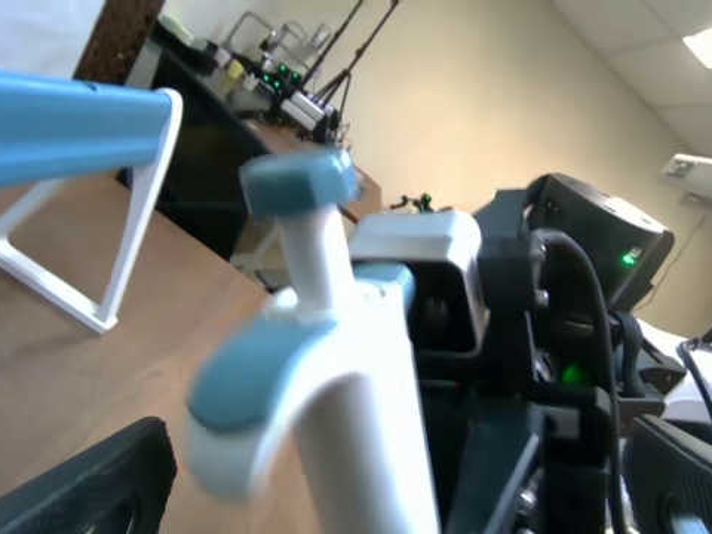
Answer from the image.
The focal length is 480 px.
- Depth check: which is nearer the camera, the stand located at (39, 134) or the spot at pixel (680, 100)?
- The stand located at (39, 134).
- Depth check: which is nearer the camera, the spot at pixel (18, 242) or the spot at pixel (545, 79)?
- The spot at pixel (18, 242).
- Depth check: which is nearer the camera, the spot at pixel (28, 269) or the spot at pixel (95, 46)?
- The spot at pixel (28, 269).
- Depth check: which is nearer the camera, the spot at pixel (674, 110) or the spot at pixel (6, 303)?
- The spot at pixel (6, 303).
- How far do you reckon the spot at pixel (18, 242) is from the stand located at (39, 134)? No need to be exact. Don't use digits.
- Thirty-five centimetres.
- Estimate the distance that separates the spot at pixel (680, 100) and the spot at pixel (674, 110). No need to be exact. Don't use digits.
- Fourteen centimetres.
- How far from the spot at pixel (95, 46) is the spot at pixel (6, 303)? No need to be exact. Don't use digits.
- Fifty-six centimetres.
